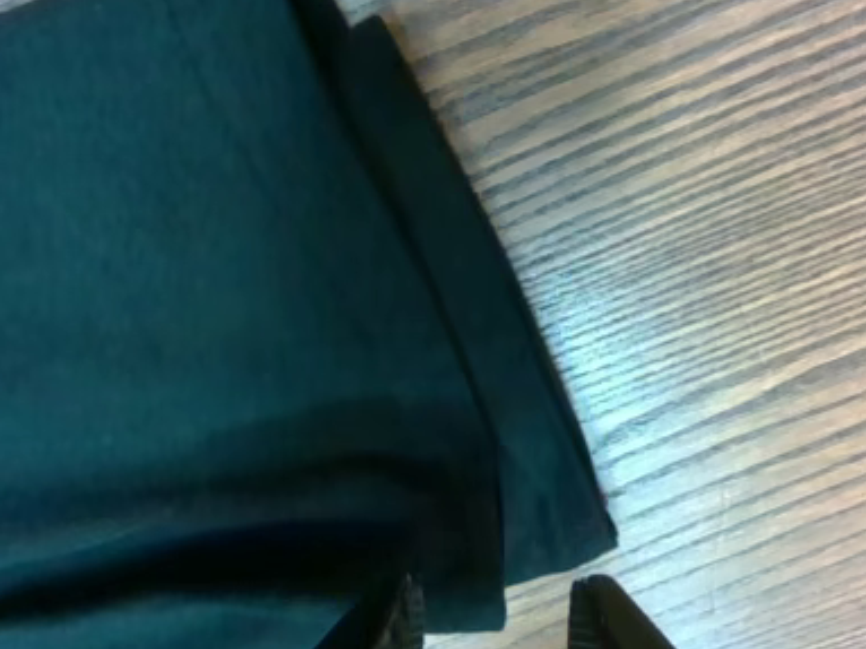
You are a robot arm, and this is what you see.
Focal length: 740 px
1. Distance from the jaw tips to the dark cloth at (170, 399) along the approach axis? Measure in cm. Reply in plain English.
The dark cloth at (170, 399) lies ahead of the gripper tips, along the gripper axis, by 7.7 centimeters.
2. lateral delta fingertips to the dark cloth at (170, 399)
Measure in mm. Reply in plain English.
In the left-right direction, the dark cloth at (170, 399) is displaced from the claw by 76 millimeters to the left.
